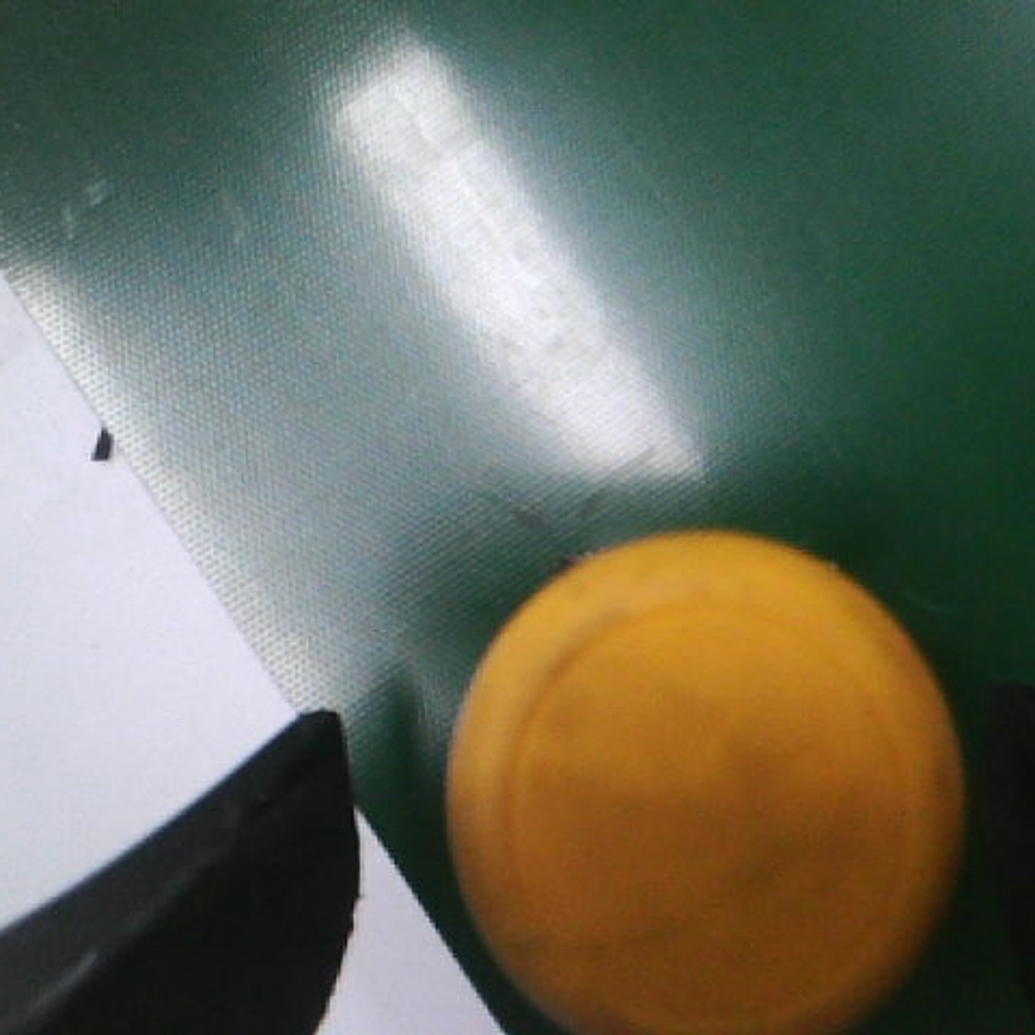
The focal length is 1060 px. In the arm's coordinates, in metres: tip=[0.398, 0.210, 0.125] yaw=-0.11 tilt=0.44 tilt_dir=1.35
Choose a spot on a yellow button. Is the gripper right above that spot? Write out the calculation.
Yellow button: at (704, 766)
Spot straight below the gripper: (684, 784)
Gap right in the image ≈ 0.002 m
Gap up in the image ≈ 0.003 m
Image right, in the arm's axes = (cos(yaw), sin(yaw)) = (cos(-0.11), sin(-0.11)) = (0.994, -0.110)
Image up, in the arm's axes = (-sin(yaw), cos(yaw)) = (0.110, 0.994)
Move = gap right × image right + gap up × image up = 0.002 × (0.994, -0.110) + 0.003 × (0.110, 0.994) = (0.002, 0.003) m
Target = tip + move = (0.398, 0.210) + (0.002, 0.003) = (0.400, 0.213) m
Length of the move = √(0.002² + 0.003²) = 0.004 m
Lined up (within 0.02 m)? 0.004 < 0.02, so yes
